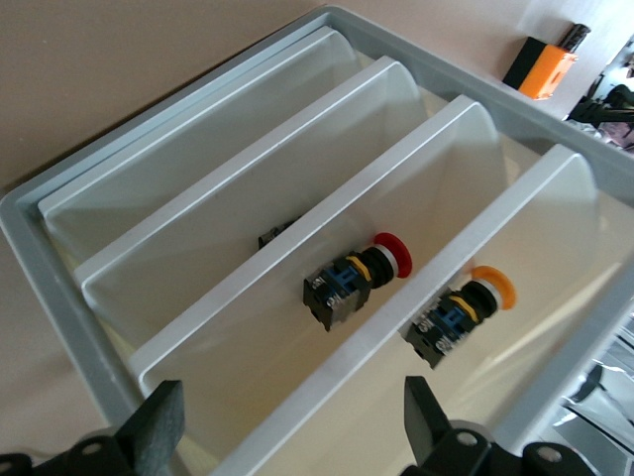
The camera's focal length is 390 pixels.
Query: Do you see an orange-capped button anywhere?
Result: Yes.
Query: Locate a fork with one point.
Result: Not in the image.
